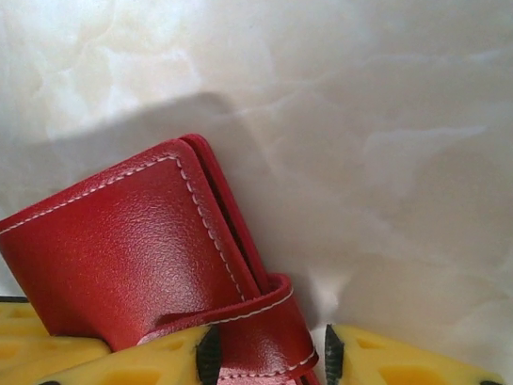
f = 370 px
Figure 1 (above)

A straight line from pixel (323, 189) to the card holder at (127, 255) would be 53 millimeters long.
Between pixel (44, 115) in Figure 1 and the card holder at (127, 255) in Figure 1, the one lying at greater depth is pixel (44, 115) in Figure 1.
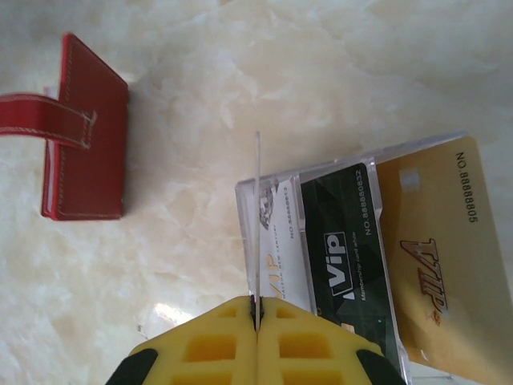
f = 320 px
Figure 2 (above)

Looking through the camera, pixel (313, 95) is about 196 millimeters away.
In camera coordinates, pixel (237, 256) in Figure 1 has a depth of 88 millimeters.
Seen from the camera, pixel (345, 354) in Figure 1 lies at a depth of 75 millimeters.
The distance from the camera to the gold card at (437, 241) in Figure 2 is 118 millimeters.
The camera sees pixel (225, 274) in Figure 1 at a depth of 88 millimeters.
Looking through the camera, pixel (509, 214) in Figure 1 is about 67 millimeters away.
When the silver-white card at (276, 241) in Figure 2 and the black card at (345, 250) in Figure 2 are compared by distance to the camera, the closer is the black card.
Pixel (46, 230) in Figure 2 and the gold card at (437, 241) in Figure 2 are 294 millimeters apart.
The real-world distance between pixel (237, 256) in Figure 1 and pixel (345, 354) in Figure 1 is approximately 32 millimeters.
